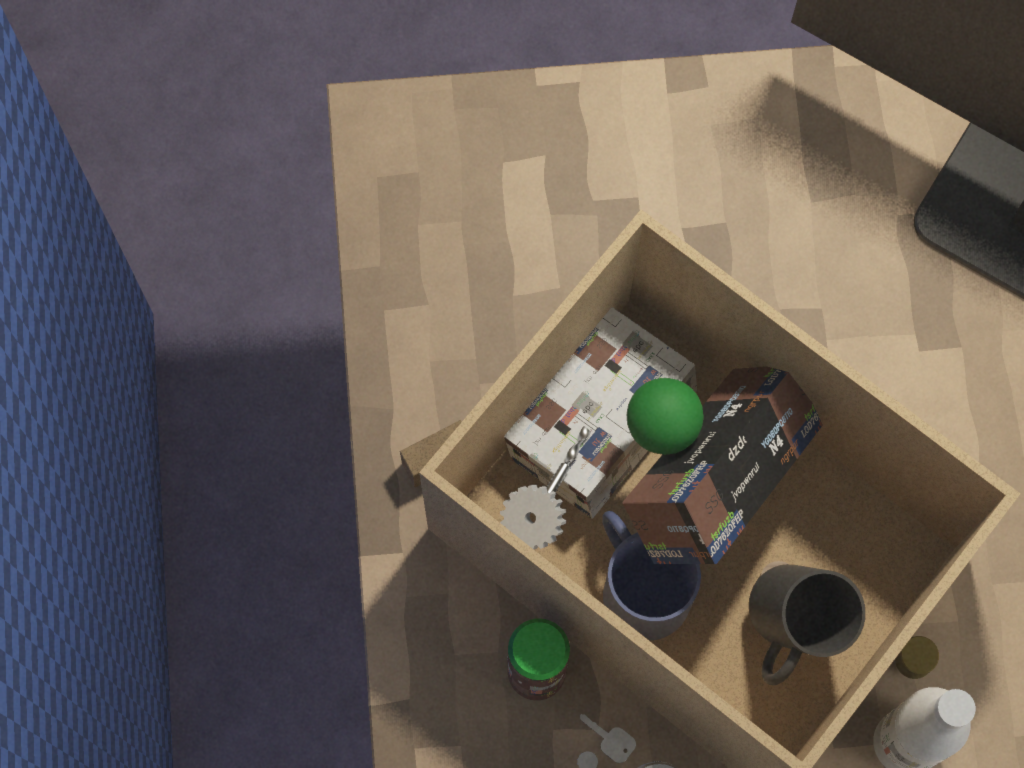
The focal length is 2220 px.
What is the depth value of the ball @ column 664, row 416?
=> About 1.89 m.
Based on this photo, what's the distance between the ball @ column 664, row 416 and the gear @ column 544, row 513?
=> About 0.15 m.
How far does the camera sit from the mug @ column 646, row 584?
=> About 2.04 m.
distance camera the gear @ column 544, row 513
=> About 1.96 m.
